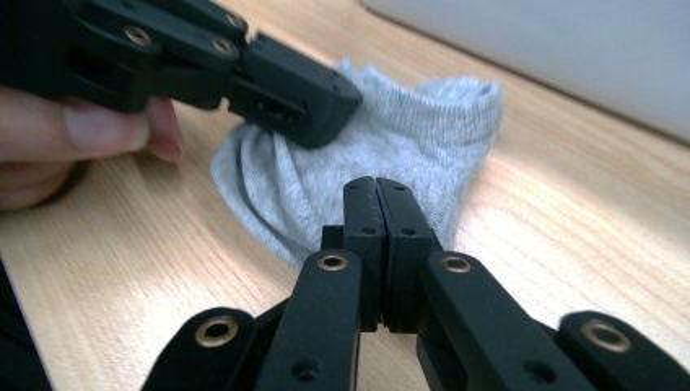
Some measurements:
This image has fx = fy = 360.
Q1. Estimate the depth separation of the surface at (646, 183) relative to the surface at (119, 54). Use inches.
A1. 2.0

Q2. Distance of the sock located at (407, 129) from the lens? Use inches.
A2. 4.1

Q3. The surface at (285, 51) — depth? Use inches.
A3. 4.4

